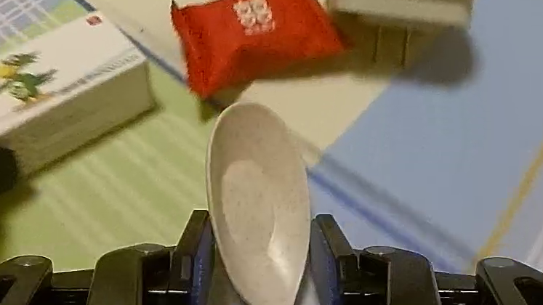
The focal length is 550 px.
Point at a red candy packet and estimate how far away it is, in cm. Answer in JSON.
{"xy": [248, 35], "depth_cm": 21.0}
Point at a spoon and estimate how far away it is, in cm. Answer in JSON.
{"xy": [256, 179], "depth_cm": 14.9}
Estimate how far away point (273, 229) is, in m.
0.15
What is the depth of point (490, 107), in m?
0.22
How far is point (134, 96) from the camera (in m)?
0.20
